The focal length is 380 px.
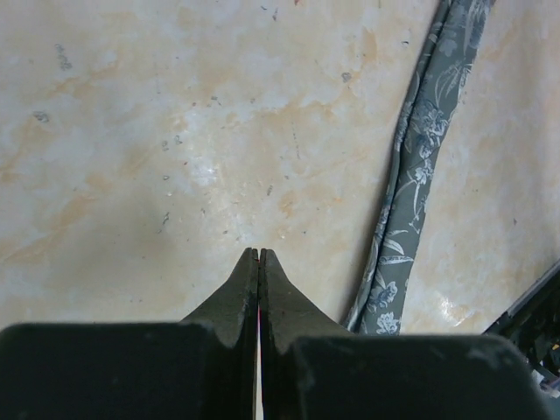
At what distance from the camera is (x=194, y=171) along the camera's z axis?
187 mm

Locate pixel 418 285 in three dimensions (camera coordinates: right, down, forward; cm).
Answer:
(10.8, 5.9, 30.0)

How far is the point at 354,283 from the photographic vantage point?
261 millimetres

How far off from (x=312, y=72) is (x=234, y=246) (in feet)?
0.358

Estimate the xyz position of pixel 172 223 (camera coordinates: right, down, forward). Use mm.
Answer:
(-53, 7, 185)

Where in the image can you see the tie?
(416, 175)

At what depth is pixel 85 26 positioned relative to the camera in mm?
152

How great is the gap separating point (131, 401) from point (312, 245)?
208mm

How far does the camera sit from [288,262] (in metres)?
0.227

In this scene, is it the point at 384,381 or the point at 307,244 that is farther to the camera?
the point at 307,244

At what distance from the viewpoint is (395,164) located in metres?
0.258

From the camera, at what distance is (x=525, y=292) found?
401mm

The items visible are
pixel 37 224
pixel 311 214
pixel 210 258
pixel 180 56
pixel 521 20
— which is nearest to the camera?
pixel 37 224

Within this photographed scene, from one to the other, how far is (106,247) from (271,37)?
0.447 feet

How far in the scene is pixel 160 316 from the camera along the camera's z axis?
0.616ft

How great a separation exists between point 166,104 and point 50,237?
0.258ft

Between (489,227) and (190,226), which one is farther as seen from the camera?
(489,227)

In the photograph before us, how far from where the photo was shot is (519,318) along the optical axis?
1.272 ft
